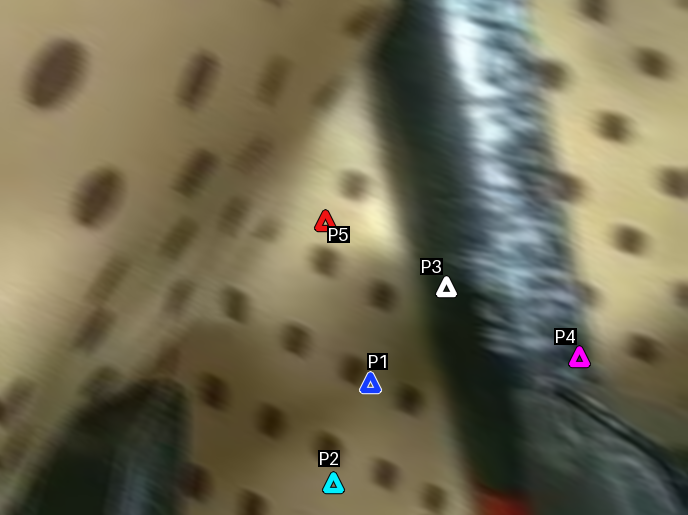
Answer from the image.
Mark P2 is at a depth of 0.13 m.
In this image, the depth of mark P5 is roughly 0.13 m.
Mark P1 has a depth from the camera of 0.13 m.
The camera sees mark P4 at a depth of 0.12 m.
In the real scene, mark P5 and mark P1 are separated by 0.02 m, point to point.
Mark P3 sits 0.12 m from the camera.
